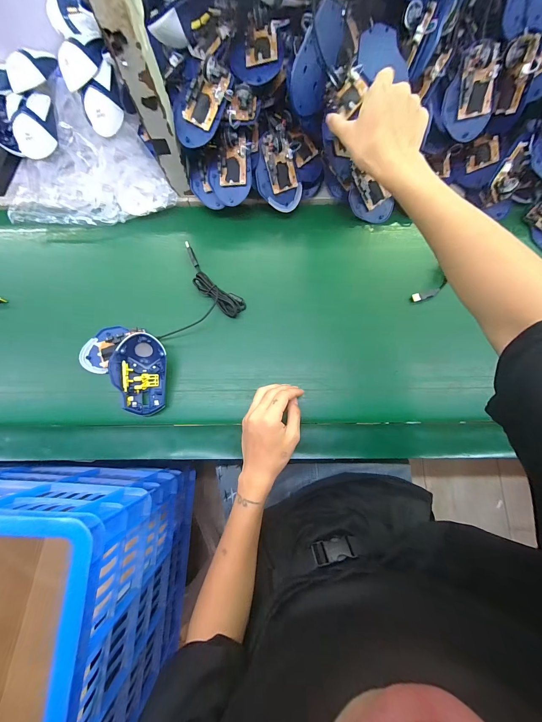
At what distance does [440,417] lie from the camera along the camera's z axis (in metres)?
0.45

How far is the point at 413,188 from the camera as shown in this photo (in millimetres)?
294

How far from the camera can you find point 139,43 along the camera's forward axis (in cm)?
30.5

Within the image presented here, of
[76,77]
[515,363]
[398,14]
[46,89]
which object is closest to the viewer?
[515,363]

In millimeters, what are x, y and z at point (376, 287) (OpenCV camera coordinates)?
(193, -134, 503)

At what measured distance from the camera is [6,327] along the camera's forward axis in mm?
469

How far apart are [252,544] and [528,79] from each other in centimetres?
74.4

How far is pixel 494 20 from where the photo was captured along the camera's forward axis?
0.39 metres

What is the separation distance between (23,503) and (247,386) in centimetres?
32.8

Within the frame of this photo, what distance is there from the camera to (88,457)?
1.377ft

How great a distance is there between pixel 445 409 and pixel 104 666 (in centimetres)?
56.8

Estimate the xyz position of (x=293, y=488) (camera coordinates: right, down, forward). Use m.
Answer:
(0.037, 0.212, 0.454)

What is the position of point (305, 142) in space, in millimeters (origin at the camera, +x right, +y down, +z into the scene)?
(58, -370, 464)

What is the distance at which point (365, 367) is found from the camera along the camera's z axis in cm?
52.9

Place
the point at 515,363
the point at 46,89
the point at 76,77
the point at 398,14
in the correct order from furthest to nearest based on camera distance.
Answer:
the point at 46,89 → the point at 76,77 → the point at 398,14 → the point at 515,363

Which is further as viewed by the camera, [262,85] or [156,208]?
[156,208]

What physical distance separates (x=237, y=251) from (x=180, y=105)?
22.5 cm

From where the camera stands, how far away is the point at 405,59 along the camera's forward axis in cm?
38.1

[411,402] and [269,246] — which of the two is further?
[269,246]

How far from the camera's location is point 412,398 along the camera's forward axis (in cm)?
47.1

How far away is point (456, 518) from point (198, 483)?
95.6 centimetres

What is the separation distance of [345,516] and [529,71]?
0.67 meters

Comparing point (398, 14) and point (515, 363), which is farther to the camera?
point (398, 14)
